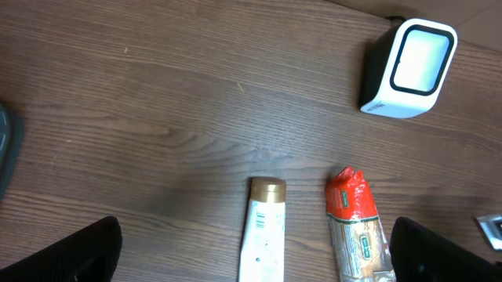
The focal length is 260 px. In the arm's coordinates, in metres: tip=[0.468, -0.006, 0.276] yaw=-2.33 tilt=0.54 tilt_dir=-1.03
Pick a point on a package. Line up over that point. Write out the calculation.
Package: pixel (358, 236)
Going straight down, the gripper lands at: (221, 176)
Error right in the picture ≈ 0.188 m
Error up in the picture ≈ -0.081 m
Picture right, in the arm's axes = (cos(yaw), sin(yaw)) = (cos(-2.33), sin(-2.33)) = (-0.688, -0.725)
Picture up, in the arm's axes = (-sin(yaw), cos(yaw)) = (0.725, -0.688)
Move = error right × picture right + error up × picture up = 0.188 × (-0.688, -0.725) + (-0.081) × (0.725, -0.688) = (-0.188, -0.081) m
New position = tip + move = (0.468, -0.006) + (-0.188, -0.081) = (0.280, -0.087) m
Distance to move = √((-0.188)² + (-0.081)²) = 0.205 m
Lined up to begin with (within 0.02 m)? 0.205 ≥ 0.02, so no
